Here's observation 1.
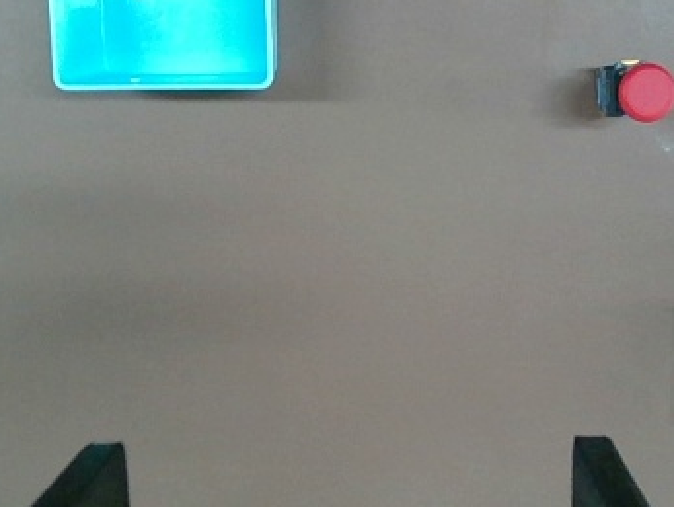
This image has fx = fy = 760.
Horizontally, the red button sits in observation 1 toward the right.
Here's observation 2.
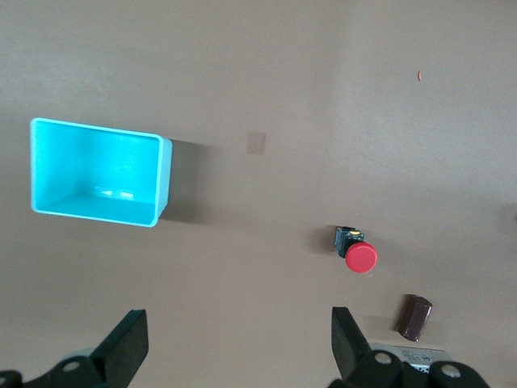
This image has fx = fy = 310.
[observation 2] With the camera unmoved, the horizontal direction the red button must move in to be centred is left.
